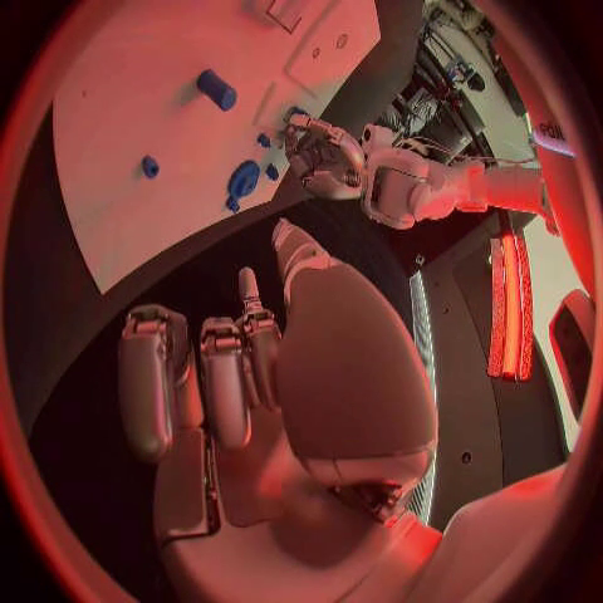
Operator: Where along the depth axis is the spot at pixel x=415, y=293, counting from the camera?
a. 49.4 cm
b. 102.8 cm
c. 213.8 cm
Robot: c
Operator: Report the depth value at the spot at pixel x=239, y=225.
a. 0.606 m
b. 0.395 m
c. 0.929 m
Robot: b
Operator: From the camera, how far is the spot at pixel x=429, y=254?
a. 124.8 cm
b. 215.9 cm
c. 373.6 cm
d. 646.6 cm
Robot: b
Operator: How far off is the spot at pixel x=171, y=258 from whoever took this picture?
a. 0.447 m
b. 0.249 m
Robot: b
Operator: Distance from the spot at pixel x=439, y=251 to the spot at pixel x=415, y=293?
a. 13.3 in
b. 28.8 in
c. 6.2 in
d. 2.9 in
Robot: b
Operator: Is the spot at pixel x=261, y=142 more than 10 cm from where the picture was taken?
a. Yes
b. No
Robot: a
